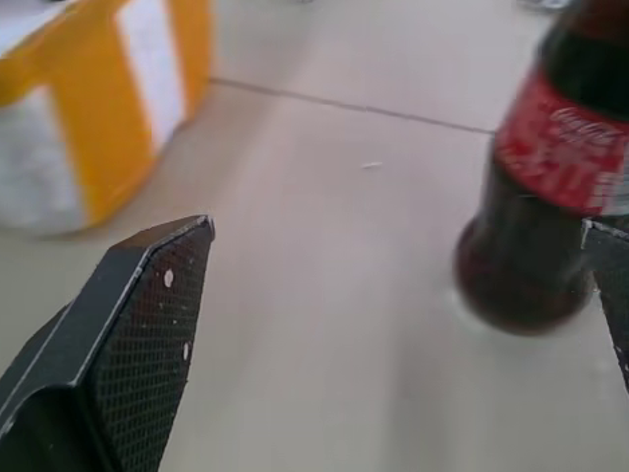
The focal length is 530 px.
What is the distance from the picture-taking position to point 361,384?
0.213 metres

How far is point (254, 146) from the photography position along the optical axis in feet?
0.984

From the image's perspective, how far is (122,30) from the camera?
224 mm

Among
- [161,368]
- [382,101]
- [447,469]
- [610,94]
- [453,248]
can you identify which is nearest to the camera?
[161,368]

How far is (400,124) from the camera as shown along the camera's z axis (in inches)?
12.36

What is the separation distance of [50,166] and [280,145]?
13.1 cm

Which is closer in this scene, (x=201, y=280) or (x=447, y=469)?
(x=201, y=280)

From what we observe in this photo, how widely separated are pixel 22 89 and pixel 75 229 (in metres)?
0.077

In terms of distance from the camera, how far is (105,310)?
0.214ft

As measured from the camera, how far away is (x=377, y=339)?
226 millimetres

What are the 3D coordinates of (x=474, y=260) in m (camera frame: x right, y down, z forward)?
(0.070, 0.011, 0.232)

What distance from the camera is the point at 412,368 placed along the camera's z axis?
0.716 ft

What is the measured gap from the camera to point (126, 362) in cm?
6.6

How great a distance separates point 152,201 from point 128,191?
0.051 ft

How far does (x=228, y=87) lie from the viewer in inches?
13.05

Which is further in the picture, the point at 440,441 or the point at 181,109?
the point at 181,109

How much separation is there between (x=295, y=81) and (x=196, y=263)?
269mm

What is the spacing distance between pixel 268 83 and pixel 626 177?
23.4cm

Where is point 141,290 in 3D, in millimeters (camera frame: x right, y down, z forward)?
(-23, 7, 70)

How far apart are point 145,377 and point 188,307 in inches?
0.71

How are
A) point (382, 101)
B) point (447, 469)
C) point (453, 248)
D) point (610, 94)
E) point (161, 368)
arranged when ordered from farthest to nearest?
point (382, 101), point (453, 248), point (447, 469), point (610, 94), point (161, 368)

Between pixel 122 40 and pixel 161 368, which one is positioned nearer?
pixel 161 368

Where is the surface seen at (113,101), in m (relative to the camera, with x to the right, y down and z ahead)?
(-0.089, -0.060, 0.229)
